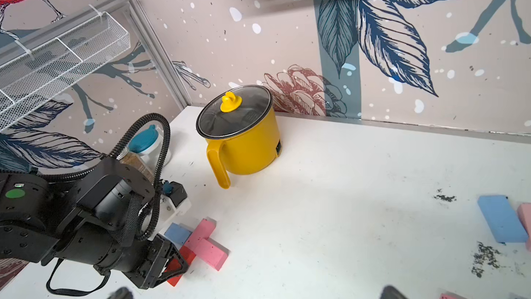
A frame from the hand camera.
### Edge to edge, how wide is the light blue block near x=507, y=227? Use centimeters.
Probably around 4 centimeters.

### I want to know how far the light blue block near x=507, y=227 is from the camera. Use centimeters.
It's about 32 centimeters away.

